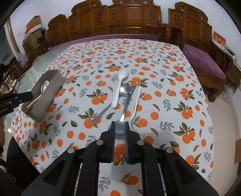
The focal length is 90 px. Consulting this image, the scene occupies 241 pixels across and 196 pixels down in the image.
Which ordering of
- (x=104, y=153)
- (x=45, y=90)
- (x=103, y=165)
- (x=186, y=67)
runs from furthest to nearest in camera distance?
(x=186, y=67), (x=45, y=90), (x=103, y=165), (x=104, y=153)

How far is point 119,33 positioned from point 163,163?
1343mm

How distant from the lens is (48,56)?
610 mm

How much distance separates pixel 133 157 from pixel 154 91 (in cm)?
22.0

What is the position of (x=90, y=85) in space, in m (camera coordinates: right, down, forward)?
(-0.097, -0.054, 0.290)

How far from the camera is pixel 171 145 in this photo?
0.166 meters

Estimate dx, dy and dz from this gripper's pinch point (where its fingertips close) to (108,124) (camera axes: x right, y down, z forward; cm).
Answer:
(-2.8, 1.6, 8.1)

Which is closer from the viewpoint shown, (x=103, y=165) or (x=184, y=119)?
(x=103, y=165)

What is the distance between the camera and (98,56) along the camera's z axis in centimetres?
40.5

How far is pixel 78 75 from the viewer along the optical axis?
331 millimetres

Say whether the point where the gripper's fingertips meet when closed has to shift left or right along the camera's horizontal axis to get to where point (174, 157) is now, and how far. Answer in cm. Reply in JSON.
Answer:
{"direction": "right", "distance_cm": 4.3}

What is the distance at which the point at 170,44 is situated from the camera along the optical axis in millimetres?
474

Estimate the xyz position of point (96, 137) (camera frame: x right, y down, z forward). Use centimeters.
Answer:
(-5.3, 8.1, 19.3)

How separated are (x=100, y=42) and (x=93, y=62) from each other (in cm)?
27.2

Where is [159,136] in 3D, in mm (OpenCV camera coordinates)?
(87, 77, 181)

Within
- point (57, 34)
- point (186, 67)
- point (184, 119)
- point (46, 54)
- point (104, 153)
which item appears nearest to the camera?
point (104, 153)

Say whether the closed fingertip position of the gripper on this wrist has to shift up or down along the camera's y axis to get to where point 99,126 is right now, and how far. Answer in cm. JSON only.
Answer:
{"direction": "down", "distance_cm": 2.1}

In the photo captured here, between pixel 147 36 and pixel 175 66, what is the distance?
32.58 inches

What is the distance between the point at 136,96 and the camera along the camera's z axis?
0.816ft

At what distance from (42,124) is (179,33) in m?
1.026

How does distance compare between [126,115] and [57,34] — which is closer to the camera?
[126,115]

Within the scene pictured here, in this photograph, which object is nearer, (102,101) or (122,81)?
(102,101)

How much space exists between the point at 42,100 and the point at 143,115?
309mm

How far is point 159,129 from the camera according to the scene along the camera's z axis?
0.626 ft

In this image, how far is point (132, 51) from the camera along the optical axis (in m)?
0.409

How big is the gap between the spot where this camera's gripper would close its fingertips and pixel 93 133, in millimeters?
100

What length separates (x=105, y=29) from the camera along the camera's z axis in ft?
3.254
